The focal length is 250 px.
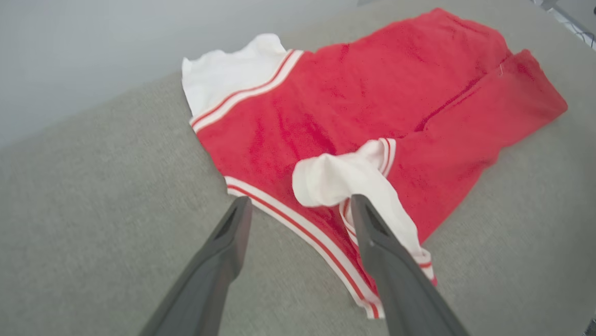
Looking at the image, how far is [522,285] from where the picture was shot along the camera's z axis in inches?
9.33

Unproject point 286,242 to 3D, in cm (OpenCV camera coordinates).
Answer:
(-1.0, 6.6, 22.1)

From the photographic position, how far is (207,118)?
0.278 metres

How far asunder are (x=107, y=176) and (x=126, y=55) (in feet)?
0.821

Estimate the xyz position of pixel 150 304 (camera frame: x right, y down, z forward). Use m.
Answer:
(-0.113, 0.104, 0.188)

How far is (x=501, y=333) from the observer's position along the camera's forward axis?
0.213 meters

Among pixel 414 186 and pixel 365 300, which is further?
pixel 414 186

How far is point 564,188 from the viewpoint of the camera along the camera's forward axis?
12.13 inches

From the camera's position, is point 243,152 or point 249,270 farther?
point 243,152

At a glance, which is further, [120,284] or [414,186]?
[414,186]

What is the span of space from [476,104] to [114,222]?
1.409 feet

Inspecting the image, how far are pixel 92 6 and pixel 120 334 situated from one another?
15.30 inches

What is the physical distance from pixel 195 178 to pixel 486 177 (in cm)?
32.7

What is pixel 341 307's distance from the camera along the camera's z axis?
0.660ft

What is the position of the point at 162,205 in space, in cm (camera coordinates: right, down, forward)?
(-12.2, 3.4, 22.8)

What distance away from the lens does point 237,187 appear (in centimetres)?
24.1

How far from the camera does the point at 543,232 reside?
0.270m

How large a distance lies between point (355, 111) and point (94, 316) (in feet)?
1.004

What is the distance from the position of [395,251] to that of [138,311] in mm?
203

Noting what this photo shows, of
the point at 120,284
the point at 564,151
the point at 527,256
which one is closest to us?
the point at 120,284

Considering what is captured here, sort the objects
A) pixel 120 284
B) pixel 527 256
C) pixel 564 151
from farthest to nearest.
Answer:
pixel 564 151 → pixel 527 256 → pixel 120 284

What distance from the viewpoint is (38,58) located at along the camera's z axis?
0.329 m

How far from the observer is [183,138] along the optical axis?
10.68 inches
